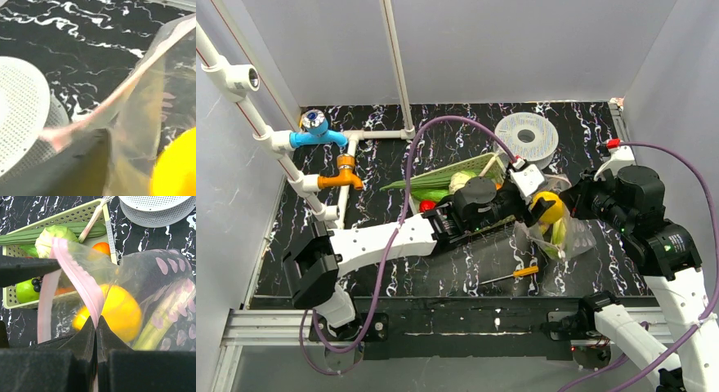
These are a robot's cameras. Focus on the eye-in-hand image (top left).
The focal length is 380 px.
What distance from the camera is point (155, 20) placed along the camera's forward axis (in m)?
0.605

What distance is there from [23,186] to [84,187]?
2.8 cm

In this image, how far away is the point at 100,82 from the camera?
21.95 inches

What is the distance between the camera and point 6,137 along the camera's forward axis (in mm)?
455

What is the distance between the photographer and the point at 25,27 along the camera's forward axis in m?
0.683

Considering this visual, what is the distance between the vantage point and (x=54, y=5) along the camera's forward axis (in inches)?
27.59

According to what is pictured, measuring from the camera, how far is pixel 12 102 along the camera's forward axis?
48.7 centimetres

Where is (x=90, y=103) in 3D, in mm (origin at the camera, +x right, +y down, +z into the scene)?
(-7, 8, 540)

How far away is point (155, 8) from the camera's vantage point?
624 millimetres

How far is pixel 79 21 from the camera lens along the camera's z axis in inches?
25.74

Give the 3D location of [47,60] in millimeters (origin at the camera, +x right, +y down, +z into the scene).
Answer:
(-73, -57, 617)

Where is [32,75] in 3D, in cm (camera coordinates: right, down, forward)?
(-7.7, -2.8, 50.5)

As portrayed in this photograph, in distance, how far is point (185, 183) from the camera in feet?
0.504
